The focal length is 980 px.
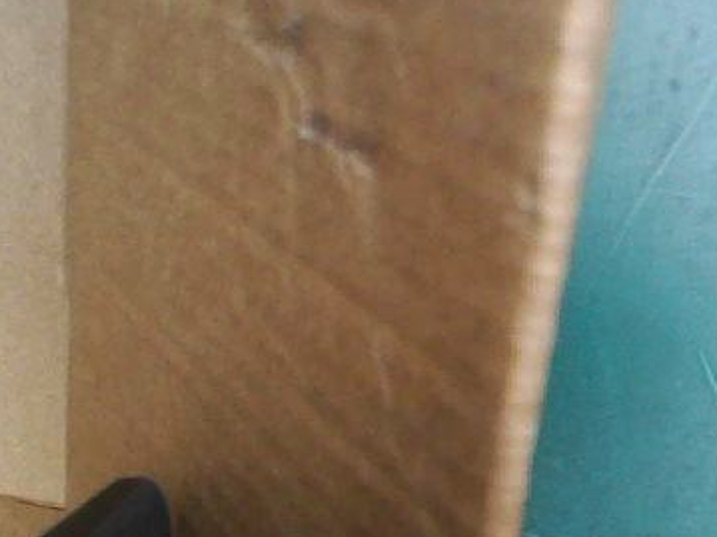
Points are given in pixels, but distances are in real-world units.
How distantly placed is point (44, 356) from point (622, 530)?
0.118 metres

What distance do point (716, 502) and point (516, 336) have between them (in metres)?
0.130

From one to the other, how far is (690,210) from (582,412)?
0.043 metres

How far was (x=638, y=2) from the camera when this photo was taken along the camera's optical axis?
0.177 metres

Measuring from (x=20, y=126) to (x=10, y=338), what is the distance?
1.62 inches

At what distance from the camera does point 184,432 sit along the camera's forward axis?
13.2 cm

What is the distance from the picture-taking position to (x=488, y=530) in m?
0.080

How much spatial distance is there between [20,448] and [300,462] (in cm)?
11.5

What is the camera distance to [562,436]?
0.619 ft

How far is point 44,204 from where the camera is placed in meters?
0.195

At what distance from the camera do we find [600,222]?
183mm

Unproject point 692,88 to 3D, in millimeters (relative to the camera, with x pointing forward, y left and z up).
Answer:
(177, -61, 33)

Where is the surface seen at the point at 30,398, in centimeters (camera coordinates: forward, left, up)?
(20.0, 6.4, -2.6)

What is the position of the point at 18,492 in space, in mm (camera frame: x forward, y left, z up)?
(203, 67, -45)

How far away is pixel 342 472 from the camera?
3.86 inches

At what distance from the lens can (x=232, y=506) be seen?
0.120m

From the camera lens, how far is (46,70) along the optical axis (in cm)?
19.2

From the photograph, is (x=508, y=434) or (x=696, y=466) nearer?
(x=508, y=434)
